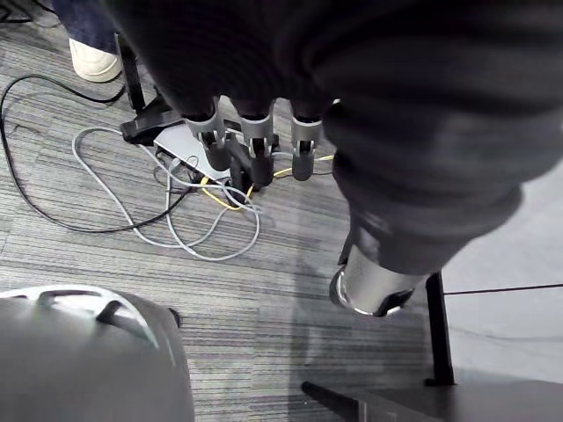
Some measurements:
Q: Is the spot at 361,338 out past 30 cm from the camera?
[a] Yes
[b] No
A: [a] Yes
Q: Tell me how far into the scene the spot at 184,133 sits, measured from the camera.
[a] 60.4 cm
[b] 42.0 cm
A: [a] 60.4 cm
Q: Find which of the spot at 197,186 and the spot at 146,42 lies farther from the camera.
[a] the spot at 146,42
[b] the spot at 197,186
A: [b] the spot at 197,186
Q: Let me check the distance from the spot at 146,42 to the spot at 486,268.
[a] 378.2 cm
[b] 82.2 cm
[c] 811.5 cm
[d] 176.3 cm
A: [b] 82.2 cm
Q: Is the spot at 76,338 in excess of 10 cm from the lens?
[a] No
[b] Yes
A: [b] Yes
Q: Estimate the true distance between the spot at 76,338 and the spot at 184,133.
[a] 106.0 cm
[b] 55.7 cm
A: [b] 55.7 cm
